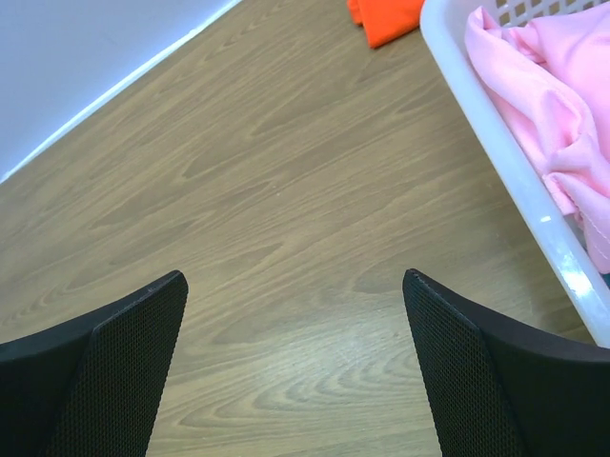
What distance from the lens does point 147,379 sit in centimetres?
11.4

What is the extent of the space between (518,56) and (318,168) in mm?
209

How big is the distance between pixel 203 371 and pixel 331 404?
0.462 ft

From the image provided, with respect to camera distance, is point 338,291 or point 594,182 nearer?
point 594,182

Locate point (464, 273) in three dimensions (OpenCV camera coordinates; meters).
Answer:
(0.116, 0.032, 0.276)

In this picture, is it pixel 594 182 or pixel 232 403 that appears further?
pixel 232 403

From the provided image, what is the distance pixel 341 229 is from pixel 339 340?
0.096 meters

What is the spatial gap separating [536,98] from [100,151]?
2.005 ft

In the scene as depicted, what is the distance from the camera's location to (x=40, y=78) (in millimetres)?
606

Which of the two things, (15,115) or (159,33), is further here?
(15,115)

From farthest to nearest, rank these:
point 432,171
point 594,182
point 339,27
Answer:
1. point 339,27
2. point 432,171
3. point 594,182

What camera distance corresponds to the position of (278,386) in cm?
32.3

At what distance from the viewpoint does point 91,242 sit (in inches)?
20.84

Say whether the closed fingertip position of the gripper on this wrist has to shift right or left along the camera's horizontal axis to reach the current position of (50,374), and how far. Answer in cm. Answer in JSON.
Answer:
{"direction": "left", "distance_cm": 4.4}

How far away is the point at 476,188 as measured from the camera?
0.950 ft

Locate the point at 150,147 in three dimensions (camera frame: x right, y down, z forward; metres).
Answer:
(-0.223, -0.118, 0.527)

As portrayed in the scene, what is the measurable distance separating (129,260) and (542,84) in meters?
0.465

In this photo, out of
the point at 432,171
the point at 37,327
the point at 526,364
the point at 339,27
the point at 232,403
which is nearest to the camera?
the point at 526,364

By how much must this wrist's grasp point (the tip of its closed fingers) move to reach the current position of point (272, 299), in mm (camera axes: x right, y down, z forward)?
(-27, 45, 203)

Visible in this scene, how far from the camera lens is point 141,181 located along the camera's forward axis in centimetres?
51.3

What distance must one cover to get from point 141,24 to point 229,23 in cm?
14.4

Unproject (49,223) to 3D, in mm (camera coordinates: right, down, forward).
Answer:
(-426, -12, 609)

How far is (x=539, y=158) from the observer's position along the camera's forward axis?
0.181m

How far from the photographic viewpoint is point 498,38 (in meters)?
0.198

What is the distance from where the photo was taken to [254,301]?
361 mm

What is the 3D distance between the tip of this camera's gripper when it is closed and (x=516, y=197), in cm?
11.4

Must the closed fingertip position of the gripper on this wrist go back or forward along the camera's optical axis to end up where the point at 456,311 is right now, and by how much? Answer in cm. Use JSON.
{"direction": "back", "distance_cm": 5.1}
